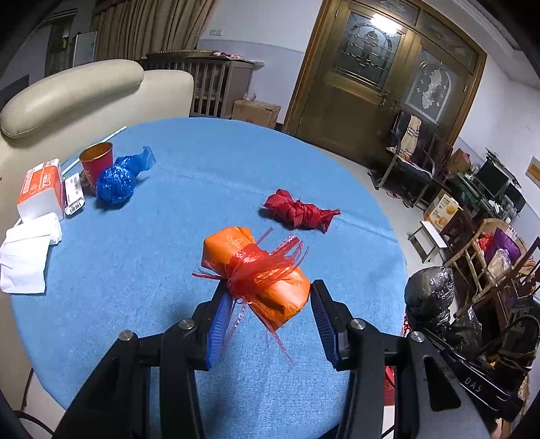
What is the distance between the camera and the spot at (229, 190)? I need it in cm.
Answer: 38.4
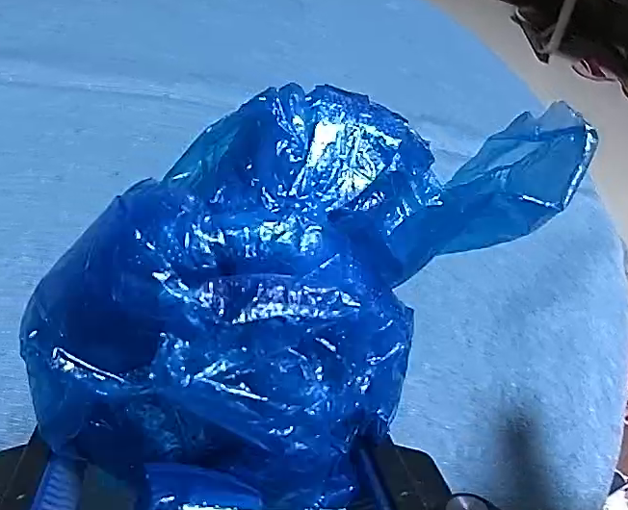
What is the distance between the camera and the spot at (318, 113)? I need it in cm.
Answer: 9.9
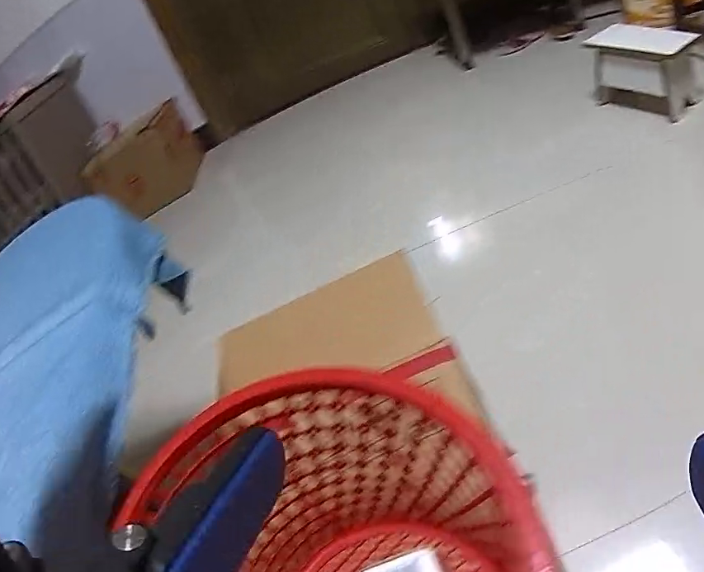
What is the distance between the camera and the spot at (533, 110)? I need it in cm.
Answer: 150.5
